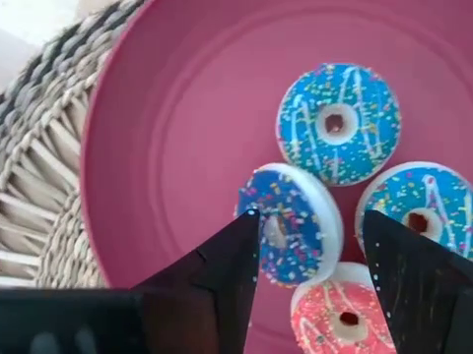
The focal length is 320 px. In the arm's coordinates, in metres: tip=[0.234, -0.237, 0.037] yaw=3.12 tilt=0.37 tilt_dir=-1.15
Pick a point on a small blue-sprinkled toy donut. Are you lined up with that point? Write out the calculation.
Small blue-sprinkled toy donut: at (284, 192)
Spot straight below the gripper: (315, 229)
Gap right in the image ≈ -0.010 m
Gap up in the image ≈ 0.013 m
Image right, in the arm's axes = (cos(yaw), sin(yaw)) = (cos(3.12), sin(3.12)) = (-1.000, 0.022)
Image up, in the arm's axes = (-sin(yaw), cos(yaw)) = (-0.022, -1.000)
Move = gap right * image right + gap up * image up = -0.010 * (-1.000, 0.022) + 0.013 * (-0.022, -1.000) = (0.010, -0.013) m
Target = tip + move = (0.234, -0.237) + (0.010, -0.013) = (0.244, -0.250) m
Length of the move = sqrt(0.010^2 + (-0.013)^2) = 0.016 m
Lined up (within 0.02 m)? 0.016 < 0.02, so yes
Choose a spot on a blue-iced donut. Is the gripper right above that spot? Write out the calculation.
Blue-iced donut: at (339, 112)
Spot straight below the gripper: (315, 229)
Gap right in the image ≈ 0.008 m
Gap up in the image ≈ 0.043 m
Image right, in the arm's axes = (cos(yaw), sin(yaw)) = (cos(3.12), sin(3.12)) = (-1.000, 0.022)
Image up, in the arm's axes = (-sin(yaw), cos(yaw)) = (-0.022, -1.000)
Move = gap right * image right + gap up * image up = 0.008 * (-1.000, 0.022) + 0.043 * (-0.022, -1.000) = (-0.009, -0.043) m
Target = tip + move = (0.234, -0.237) + (-0.009, -0.043) = (0.225, -0.280) m
Length of the move = sqrt((-0.009)^2 + (-0.043)^2) = 0.044 m
Lined up (within 0.02 m)? 0.044 >= 0.02, so no
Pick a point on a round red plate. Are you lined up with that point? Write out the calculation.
Round red plate: at (470, 58)
Spot straight below the gripper: (315, 229)
Gap right in the image ≈ 0.056 m
Gap up in the image ≈ 0.062 m
Image right, in the arm's axes = (cos(yaw), sin(yaw)) = (cos(3.12), sin(3.12)) = (-1.000, 0.022)
Image up, in the arm's axes = (-sin(yaw), cos(yaw)) = (-0.022, -1.000)
Move = gap right * image right + gap up * image up = 0.056 * (-1.000, 0.022) + 0.062 * (-0.022, -1.000) = (-0.057, -0.061) m
Target = tip + move = (0.234, -0.237) + (-0.057, -0.061) = (0.177, -0.298) m
Length of the move = sqrt((-0.057)^2 + (-0.061)^2) = 0.083 m
Lined up (within 0.02 m)? 0.083 >= 0.02, so no
